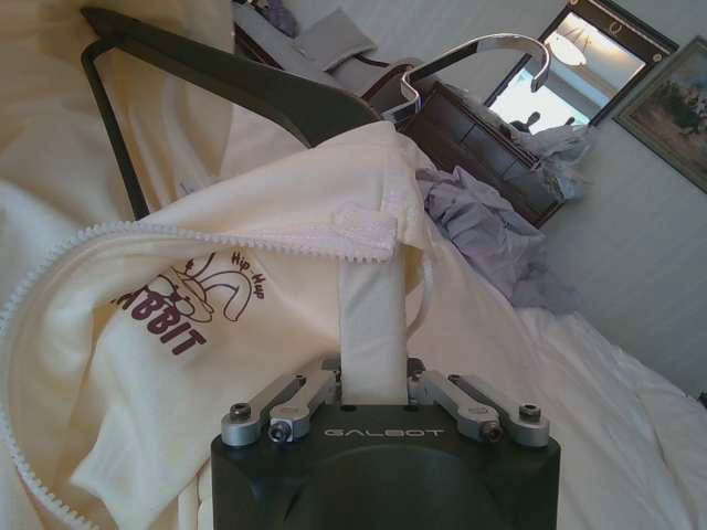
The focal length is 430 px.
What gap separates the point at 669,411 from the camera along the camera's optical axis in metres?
0.930

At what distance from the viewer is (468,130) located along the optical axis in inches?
107.72

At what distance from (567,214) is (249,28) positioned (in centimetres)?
263.5

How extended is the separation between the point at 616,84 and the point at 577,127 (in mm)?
450

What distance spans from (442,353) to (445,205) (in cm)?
48.5

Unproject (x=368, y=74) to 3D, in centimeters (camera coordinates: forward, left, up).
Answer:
(330.7, -15.4, 147.5)

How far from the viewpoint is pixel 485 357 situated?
55.0cm

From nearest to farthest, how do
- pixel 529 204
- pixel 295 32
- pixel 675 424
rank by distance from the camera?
pixel 675 424
pixel 529 204
pixel 295 32

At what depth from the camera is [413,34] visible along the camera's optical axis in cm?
324.4

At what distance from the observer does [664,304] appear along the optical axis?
2741mm

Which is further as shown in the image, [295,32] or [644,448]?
[295,32]

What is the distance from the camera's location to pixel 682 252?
2672 mm

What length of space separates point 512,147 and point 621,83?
82.3 centimetres

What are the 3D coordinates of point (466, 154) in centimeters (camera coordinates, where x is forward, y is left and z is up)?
(276.1, -75.5, 72.2)

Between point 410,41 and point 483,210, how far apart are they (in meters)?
2.848

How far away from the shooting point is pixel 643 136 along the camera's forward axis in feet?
8.806

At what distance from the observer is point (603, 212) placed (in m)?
2.836

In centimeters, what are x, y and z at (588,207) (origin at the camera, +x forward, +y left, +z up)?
(287.2, -159.8, 40.1)

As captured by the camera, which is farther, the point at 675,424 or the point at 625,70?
the point at 625,70

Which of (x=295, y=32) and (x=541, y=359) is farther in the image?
(x=295, y=32)

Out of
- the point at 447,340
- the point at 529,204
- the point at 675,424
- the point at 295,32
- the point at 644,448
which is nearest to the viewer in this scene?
the point at 447,340

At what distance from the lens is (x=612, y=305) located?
2875 mm

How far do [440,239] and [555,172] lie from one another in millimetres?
2020
